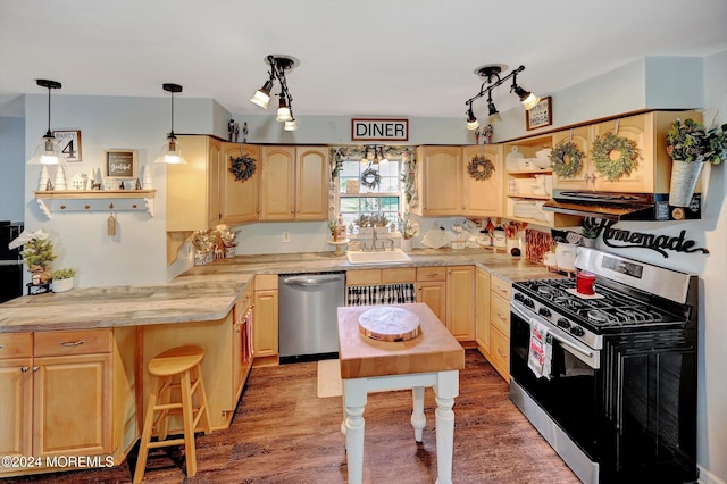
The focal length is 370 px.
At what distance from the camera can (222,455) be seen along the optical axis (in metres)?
2.33

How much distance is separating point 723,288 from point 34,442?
155 inches

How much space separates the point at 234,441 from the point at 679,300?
2863 mm

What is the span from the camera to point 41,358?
82.8 inches

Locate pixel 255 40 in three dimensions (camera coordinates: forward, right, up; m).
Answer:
(1.90, -0.56, 1.05)

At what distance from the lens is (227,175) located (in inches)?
136

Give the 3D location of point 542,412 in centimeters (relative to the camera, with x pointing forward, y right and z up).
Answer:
(246, 120, -115)

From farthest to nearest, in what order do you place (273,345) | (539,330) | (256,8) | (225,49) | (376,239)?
1. (376,239)
2. (273,345)
3. (539,330)
4. (225,49)
5. (256,8)

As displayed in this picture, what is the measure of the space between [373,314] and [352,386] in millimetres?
490

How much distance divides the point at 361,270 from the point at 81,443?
2.35 meters

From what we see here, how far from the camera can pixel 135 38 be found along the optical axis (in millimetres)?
1875

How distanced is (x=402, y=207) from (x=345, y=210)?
0.69m

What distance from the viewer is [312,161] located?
386 cm

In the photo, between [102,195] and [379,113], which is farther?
[379,113]

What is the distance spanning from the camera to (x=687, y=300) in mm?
2037

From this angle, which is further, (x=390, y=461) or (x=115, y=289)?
(x=115, y=289)

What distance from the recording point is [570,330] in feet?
7.03

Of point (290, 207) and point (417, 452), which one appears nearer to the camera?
point (417, 452)

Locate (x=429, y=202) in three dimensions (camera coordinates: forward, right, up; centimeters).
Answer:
(401, 73, 43)

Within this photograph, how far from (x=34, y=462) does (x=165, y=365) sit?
90cm

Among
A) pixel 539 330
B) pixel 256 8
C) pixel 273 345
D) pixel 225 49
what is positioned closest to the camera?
pixel 256 8

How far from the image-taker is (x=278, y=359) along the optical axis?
3.55 meters

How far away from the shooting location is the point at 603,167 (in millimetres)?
2414
